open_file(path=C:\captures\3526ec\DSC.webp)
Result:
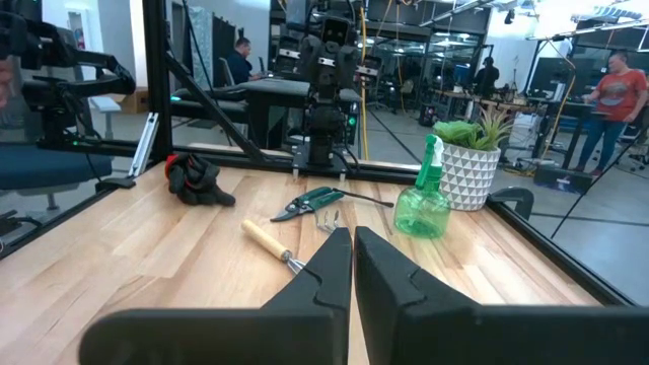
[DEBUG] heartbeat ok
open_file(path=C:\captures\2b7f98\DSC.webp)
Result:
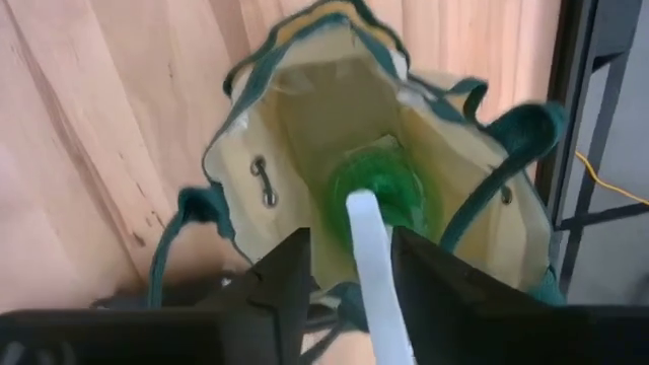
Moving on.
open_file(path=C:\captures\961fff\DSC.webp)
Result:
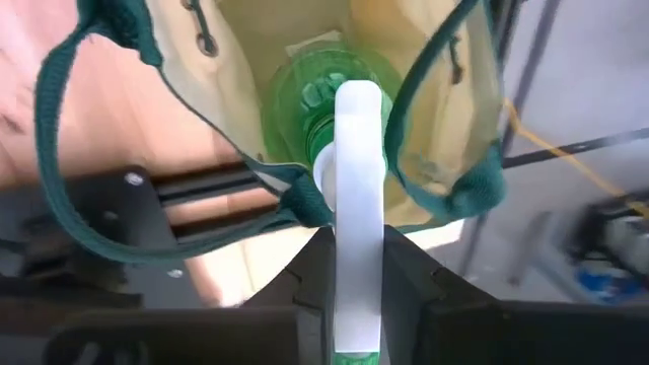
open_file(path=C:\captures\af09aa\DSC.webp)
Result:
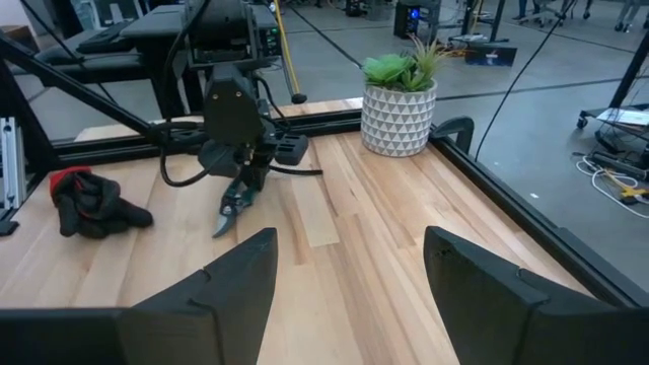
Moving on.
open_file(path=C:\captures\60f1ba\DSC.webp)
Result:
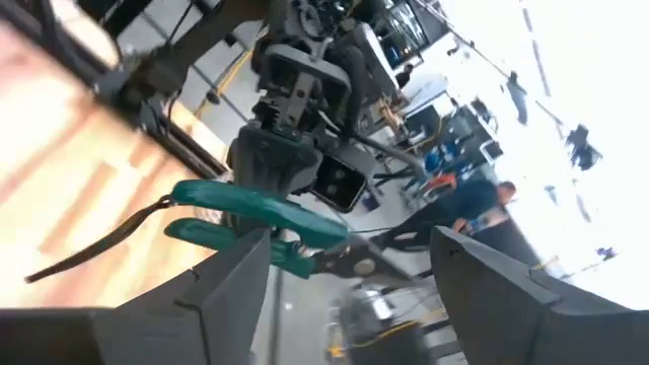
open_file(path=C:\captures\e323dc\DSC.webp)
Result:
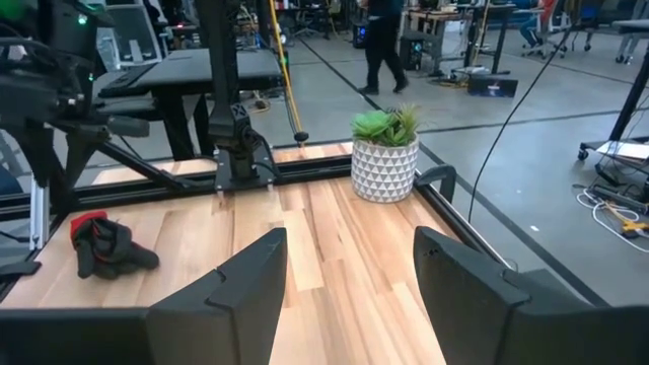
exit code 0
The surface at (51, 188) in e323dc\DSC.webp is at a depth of 0.6 meters.
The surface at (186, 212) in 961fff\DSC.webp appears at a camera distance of 0.3 meters.
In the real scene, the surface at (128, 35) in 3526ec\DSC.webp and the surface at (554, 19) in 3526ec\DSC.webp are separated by 6.2 meters, point to point.
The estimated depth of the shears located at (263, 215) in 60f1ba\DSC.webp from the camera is 0.2 meters.
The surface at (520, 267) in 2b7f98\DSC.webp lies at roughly 0.2 meters from the camera.
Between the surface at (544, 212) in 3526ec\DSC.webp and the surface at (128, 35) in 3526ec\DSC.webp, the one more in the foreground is the surface at (544, 212) in 3526ec\DSC.webp.
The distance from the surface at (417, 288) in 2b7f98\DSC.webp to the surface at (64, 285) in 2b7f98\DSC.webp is 0.3 meters.
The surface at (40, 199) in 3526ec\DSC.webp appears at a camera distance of 1.7 meters.
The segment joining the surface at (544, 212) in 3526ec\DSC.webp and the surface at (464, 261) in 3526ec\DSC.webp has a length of 3.3 meters.
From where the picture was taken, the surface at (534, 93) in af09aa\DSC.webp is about 3.2 meters away.
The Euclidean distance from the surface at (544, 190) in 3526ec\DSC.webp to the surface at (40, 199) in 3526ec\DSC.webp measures 4.6 meters.
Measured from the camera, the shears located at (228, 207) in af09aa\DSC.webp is 0.5 meters away.
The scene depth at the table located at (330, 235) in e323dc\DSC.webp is 0.6 meters.
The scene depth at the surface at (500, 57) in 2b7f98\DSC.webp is 0.3 meters.
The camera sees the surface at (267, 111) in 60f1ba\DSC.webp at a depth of 0.2 meters.
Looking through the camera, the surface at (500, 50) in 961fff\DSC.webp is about 0.3 meters away.
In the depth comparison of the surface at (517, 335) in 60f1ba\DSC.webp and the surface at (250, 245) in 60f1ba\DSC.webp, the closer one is the surface at (517, 335) in 60f1ba\DSC.webp.
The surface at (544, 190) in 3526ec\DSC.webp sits 3.8 meters from the camera.
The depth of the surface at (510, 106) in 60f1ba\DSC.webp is 4.7 meters.
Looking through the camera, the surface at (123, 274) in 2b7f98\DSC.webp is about 0.3 meters away.
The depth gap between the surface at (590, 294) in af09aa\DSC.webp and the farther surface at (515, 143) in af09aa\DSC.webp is 2.0 meters.
